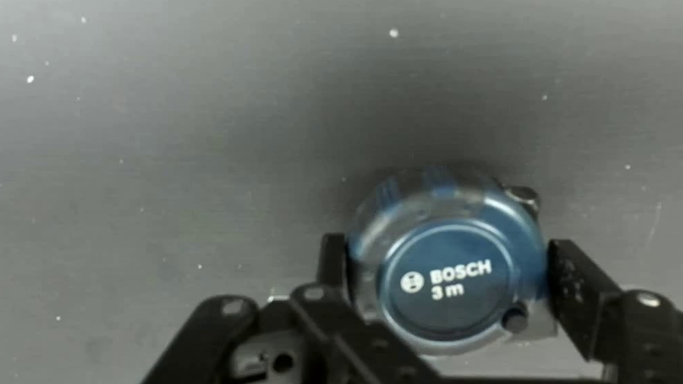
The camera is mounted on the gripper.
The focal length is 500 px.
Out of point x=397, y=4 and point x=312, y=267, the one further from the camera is point x=312, y=267.
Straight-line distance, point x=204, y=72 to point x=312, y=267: 8.0 centimetres.
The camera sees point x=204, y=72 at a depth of 16.7 centimetres.
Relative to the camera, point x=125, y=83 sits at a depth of 16.9 centimetres.
